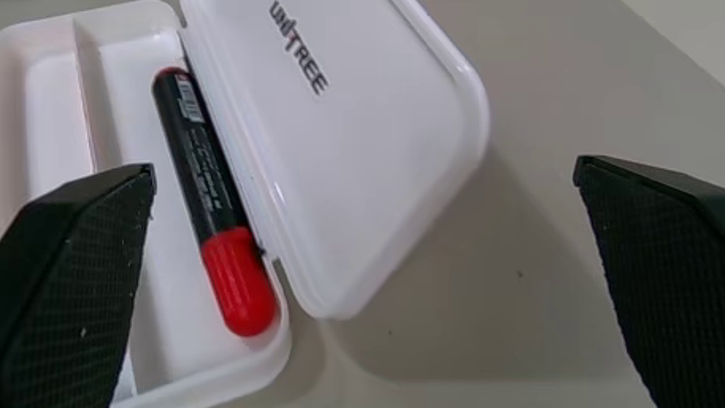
i wonder if the red marker located at <238, 278> is wider than 0.007 m
Reply YES or NO.
YES
